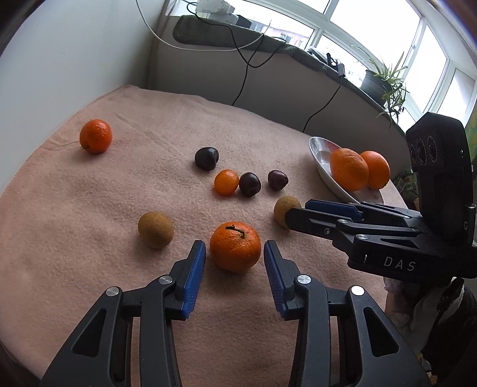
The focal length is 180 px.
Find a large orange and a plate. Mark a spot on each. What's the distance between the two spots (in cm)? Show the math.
Large orange: pixel (235, 246), depth ≈ 11.4 cm
Plate: pixel (322, 148), depth ≈ 30.6 cm
Difference across the image ≈ 20.4 cm
Depth difference = 30.6 - 11.4 = 19.2 cm
Straight-line distance = √(difference across the image² + depth difference²) = √(20.4² + 19.2²) = 28.0 cm
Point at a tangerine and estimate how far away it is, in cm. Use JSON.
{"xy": [380, 172], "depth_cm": 23.9}
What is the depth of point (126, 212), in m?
0.129
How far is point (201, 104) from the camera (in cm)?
30.7
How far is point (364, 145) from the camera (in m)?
0.562
